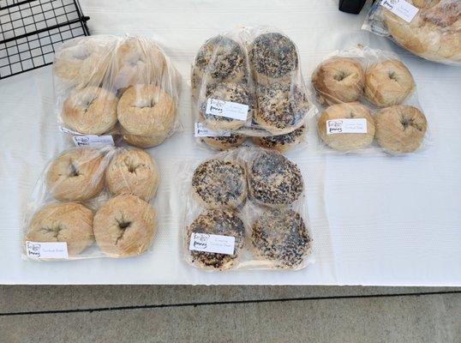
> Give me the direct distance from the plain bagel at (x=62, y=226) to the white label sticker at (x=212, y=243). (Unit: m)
0.240 m.
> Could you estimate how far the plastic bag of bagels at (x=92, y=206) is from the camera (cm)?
103.0 cm.
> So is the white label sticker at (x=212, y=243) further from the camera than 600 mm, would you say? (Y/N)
Y.
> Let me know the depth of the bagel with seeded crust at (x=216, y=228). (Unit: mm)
985 mm.
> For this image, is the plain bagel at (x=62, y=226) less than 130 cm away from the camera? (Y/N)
Y.
